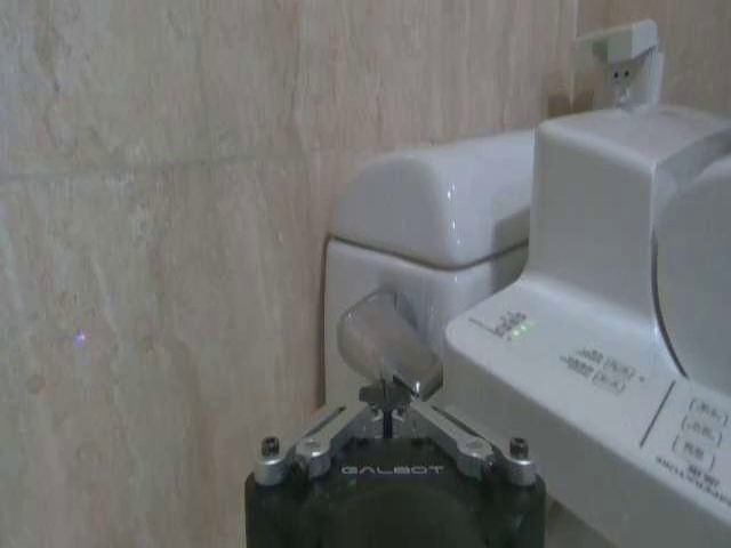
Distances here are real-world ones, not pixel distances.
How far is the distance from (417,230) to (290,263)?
13.9cm

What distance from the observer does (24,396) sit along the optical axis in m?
0.238

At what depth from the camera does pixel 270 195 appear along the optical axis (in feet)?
1.115

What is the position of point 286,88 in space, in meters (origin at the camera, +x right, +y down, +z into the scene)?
(-0.077, -0.133, 0.341)

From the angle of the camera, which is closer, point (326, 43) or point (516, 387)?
point (516, 387)

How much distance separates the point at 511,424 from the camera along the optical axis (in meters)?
0.170

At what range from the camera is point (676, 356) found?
0.188m

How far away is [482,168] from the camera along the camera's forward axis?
0.286 metres

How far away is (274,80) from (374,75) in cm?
12.4

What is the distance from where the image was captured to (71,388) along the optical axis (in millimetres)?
253

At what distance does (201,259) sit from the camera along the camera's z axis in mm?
303

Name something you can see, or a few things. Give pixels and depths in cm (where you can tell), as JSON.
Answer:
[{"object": "white cistern", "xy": [434, 230], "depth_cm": 26.7}, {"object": "chrome flush lever", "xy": [388, 343]}]

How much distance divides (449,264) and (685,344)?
133 mm

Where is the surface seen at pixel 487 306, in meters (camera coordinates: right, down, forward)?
(0.070, 0.011, 0.221)

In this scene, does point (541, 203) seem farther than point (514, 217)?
No

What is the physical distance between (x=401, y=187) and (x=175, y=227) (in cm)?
17.7

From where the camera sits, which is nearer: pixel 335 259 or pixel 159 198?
pixel 159 198

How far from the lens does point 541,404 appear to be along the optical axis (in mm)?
160
